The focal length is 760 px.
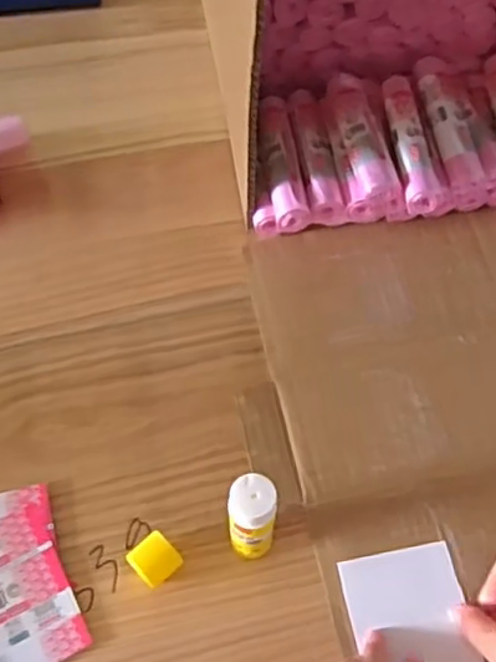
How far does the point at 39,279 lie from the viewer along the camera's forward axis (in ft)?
2.183

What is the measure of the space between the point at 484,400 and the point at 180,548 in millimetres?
264

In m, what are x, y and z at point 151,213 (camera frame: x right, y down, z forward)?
(-0.088, -0.104, 0.702)

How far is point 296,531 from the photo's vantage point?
1.762ft

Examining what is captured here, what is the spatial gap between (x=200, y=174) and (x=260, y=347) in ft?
0.623

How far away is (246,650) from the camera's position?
50.8 centimetres

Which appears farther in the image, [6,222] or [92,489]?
[6,222]

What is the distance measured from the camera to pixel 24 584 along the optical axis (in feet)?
1.689

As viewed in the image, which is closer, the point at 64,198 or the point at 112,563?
the point at 112,563

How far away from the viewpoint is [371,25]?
2.121 ft

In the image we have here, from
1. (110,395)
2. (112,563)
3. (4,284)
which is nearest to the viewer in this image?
(112,563)

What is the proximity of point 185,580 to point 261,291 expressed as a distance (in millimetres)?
239

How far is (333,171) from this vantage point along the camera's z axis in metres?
0.636

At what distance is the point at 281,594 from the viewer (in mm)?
520

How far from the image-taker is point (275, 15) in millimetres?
624

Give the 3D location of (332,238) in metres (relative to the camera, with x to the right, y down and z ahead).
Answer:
(0.073, -0.078, 0.665)

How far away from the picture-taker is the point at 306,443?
56.8 cm

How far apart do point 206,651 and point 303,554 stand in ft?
0.312

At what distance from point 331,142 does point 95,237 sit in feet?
0.728

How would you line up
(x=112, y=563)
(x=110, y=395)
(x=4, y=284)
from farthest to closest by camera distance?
(x=4, y=284), (x=110, y=395), (x=112, y=563)

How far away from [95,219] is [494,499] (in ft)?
1.359

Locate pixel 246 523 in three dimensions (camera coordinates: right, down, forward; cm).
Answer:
(-0.1, 11.7, 44.9)

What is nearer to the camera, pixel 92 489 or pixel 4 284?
pixel 92 489
